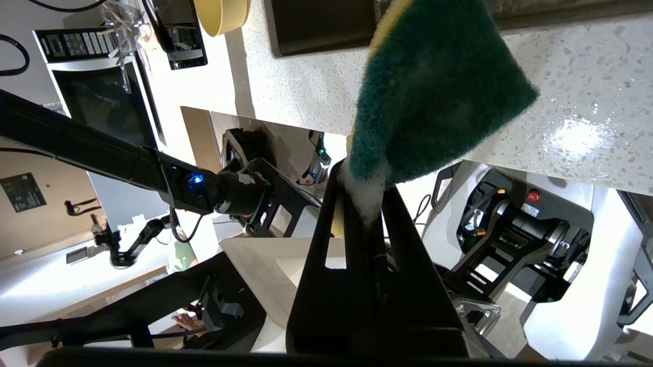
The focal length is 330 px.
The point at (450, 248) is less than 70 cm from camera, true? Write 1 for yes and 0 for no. 0
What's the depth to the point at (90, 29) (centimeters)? Approximately 107 cm
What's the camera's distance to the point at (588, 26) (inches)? Approximately 7 in
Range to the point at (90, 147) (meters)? Approximately 0.46 m
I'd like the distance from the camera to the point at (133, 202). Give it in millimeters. Approximately 1670 mm
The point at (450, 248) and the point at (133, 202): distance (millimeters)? Approximately 1521 mm
